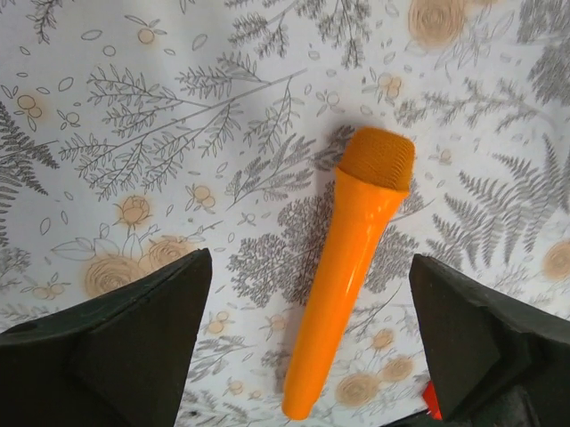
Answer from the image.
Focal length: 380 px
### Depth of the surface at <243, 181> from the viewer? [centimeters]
Maybe 26.1 centimeters.

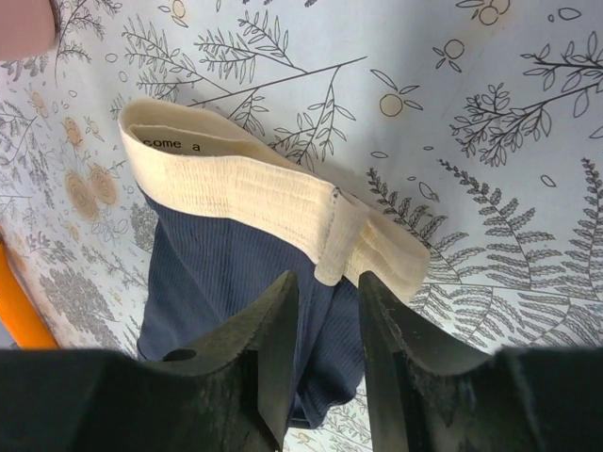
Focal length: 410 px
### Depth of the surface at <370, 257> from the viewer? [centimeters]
Maybe 15.8 centimeters.

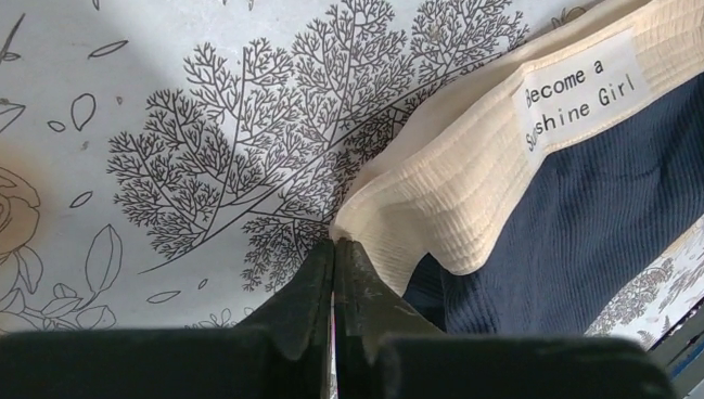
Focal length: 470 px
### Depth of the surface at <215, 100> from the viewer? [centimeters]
Maybe 11.5 centimeters.

